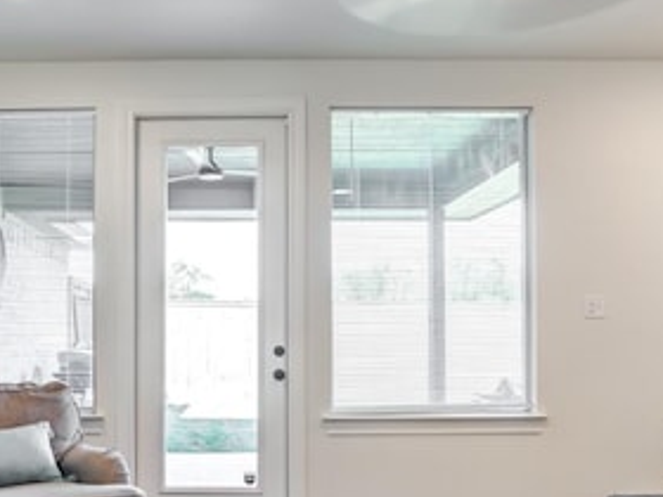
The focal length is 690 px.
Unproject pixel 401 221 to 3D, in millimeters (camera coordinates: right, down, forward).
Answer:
(346, -127, 3819)

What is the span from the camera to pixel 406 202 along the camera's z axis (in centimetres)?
384

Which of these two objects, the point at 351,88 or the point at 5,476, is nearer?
the point at 5,476

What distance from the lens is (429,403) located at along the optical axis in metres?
3.72

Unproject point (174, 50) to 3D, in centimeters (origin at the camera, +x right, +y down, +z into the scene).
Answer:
(-81, -98, 355)

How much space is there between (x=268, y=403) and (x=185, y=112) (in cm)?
158

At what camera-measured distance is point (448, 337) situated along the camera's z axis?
3.79m

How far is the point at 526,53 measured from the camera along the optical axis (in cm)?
385

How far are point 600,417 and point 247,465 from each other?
6.04 feet

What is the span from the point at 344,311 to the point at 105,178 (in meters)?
1.43

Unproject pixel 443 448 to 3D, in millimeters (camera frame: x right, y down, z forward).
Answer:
(568, 1047, 3635)

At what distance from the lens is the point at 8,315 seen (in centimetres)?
345

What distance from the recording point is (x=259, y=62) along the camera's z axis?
3.74 meters

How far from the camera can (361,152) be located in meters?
3.84

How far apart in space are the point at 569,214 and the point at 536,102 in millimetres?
606

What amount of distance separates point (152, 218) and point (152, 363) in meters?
0.76

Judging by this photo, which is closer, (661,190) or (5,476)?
(5,476)

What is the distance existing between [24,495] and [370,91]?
2618mm

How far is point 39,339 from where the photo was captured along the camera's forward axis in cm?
346

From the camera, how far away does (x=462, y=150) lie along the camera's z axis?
3944 mm
